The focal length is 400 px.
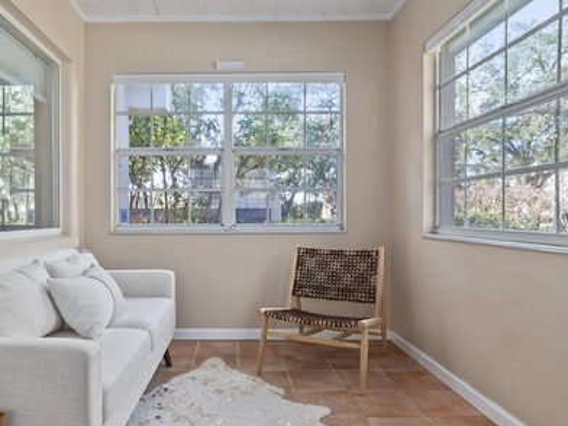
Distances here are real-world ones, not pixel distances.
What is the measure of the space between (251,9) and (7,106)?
6.55ft

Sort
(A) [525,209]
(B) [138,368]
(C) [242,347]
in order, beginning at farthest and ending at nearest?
1. (C) [242,347]
2. (A) [525,209]
3. (B) [138,368]

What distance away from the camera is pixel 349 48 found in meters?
3.53

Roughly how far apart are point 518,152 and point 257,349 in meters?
2.19

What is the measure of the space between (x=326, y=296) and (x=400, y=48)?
2.05 metres

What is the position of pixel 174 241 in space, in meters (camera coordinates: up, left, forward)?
(-0.24, 0.95, 3.34)

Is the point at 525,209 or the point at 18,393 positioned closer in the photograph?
the point at 18,393

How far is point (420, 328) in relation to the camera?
121 inches

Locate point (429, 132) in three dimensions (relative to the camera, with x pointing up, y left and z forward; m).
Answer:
(0.57, -1.00, 3.02)

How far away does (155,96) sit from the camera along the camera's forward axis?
338 cm

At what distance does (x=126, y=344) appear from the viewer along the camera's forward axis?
183 centimetres

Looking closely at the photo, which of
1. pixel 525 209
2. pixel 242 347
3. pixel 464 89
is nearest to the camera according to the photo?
pixel 525 209

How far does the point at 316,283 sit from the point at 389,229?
85cm

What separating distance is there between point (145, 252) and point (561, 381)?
277cm

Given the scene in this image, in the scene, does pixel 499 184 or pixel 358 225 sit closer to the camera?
pixel 499 184

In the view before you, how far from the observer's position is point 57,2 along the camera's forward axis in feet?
8.92

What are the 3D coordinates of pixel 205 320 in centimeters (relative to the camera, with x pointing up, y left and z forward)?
(-92, 69, 336)

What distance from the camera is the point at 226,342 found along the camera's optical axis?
3.31 metres

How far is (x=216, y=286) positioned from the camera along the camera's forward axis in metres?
3.37

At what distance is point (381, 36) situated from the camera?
140 inches

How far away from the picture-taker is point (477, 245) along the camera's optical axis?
7.89 ft

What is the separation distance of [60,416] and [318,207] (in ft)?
8.71

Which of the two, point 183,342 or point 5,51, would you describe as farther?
point 183,342
